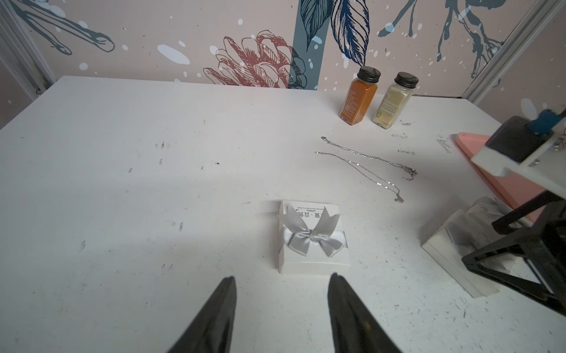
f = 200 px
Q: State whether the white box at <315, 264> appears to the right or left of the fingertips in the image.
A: right
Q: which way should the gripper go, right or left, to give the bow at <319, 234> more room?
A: left
